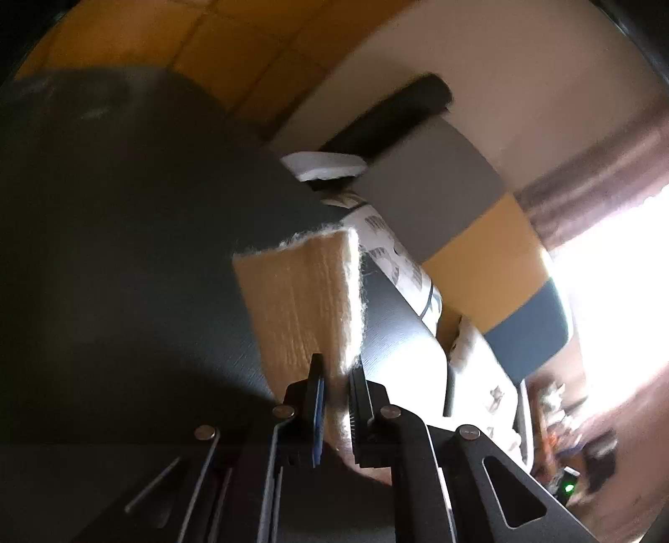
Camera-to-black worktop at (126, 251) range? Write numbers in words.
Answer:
seventeen centimetres
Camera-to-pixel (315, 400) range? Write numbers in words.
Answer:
eight centimetres
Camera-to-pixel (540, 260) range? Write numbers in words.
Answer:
seventy-two centimetres
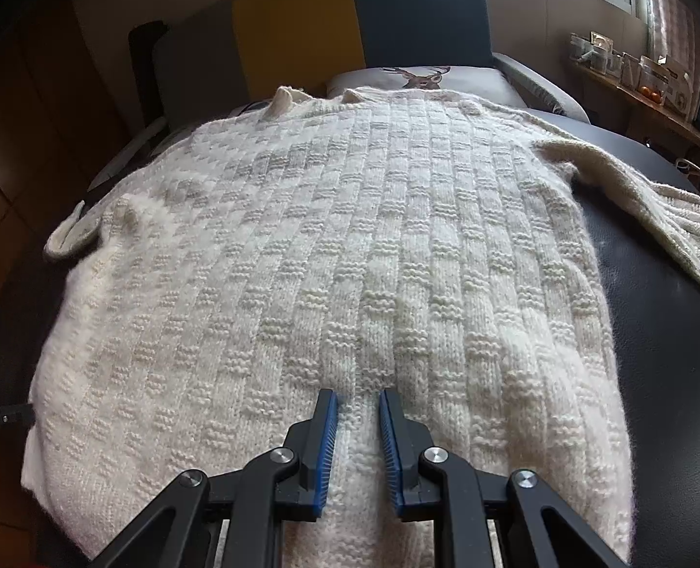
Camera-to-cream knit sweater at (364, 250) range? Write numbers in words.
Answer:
sixteen centimetres
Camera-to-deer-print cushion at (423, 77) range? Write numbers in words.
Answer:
fifty-seven centimetres
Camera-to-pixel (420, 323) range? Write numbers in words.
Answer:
twelve centimetres
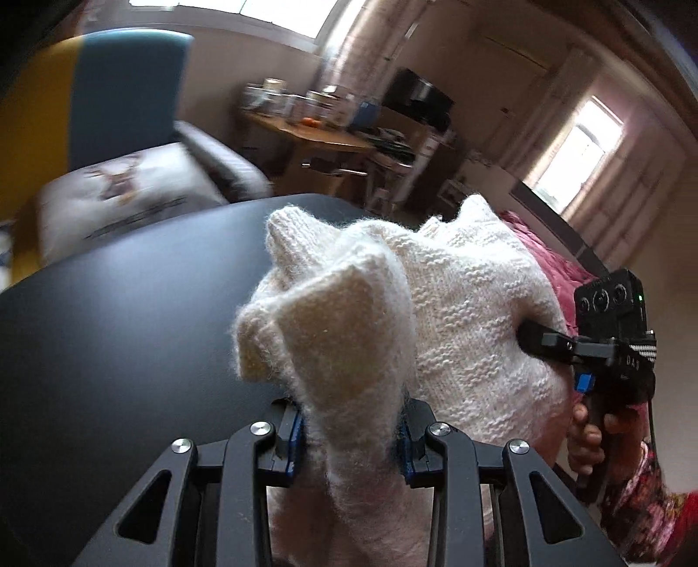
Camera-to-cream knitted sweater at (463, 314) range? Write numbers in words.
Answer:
fourteen centimetres
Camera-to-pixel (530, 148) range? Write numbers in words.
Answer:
one hundred seventy-eight centimetres
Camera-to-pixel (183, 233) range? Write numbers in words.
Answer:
thirty-three centimetres
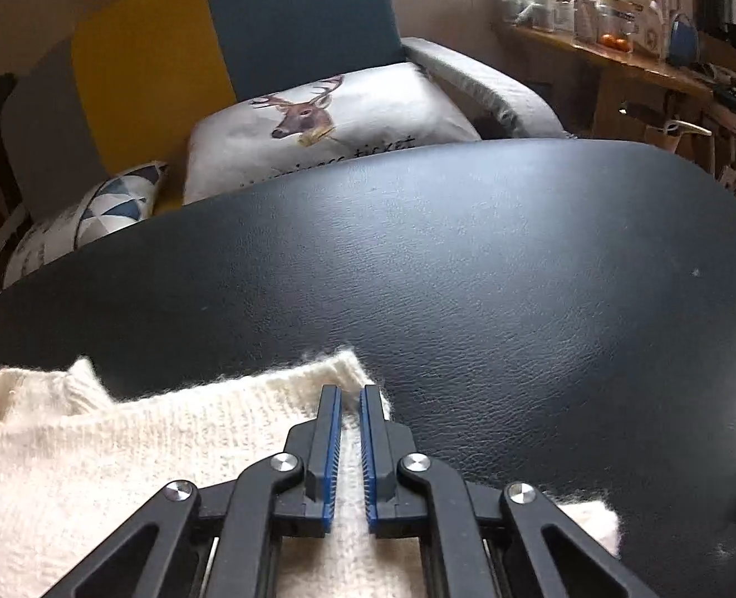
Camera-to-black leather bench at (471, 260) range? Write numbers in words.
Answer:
sixteen centimetres
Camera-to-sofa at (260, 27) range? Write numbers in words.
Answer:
fifty centimetres
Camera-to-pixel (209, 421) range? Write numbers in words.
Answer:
twelve centimetres
